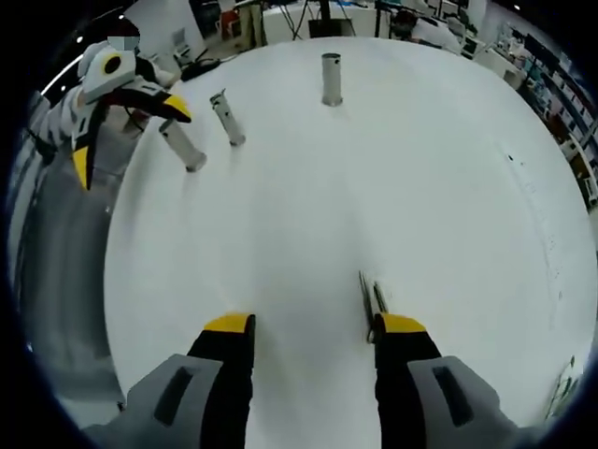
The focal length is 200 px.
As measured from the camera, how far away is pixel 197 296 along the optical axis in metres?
0.14

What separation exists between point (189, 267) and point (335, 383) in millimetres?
147

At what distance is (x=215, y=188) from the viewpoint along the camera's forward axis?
172 millimetres

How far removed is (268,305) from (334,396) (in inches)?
3.32

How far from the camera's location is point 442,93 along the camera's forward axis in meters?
0.21

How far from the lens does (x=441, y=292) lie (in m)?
0.12

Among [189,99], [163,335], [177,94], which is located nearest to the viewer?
[163,335]

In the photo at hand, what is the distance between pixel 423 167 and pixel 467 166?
2.60 inches

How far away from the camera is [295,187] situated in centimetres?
16.3

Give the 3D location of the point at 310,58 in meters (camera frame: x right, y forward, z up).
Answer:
(0.004, 0.273, 0.323)

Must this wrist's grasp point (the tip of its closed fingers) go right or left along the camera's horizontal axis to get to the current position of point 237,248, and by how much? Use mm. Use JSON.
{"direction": "left", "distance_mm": 59}

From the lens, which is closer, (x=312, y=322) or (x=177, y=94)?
(x=312, y=322)

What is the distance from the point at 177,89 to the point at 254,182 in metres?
0.43

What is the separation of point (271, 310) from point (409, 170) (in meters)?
0.17

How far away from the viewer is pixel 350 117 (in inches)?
7.56

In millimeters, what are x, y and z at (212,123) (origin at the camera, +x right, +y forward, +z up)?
(-128, 215, 139)

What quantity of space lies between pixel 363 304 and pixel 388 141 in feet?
0.51

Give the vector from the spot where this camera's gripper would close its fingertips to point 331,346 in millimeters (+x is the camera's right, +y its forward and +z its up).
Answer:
(11, -8, -18)

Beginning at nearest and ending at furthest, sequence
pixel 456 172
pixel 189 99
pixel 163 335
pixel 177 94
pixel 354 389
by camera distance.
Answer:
pixel 354 389 < pixel 163 335 < pixel 456 172 < pixel 189 99 < pixel 177 94

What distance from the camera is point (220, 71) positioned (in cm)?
30.1

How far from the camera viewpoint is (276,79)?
0.24 metres

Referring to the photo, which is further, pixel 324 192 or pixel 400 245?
pixel 324 192

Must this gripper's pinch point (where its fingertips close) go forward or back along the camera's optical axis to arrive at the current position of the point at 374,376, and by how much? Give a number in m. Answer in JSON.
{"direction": "back", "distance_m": 0.020}

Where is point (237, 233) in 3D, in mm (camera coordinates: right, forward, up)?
(-57, 153, -4)

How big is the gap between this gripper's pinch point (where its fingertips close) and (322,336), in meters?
0.01

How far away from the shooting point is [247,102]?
22.4 centimetres
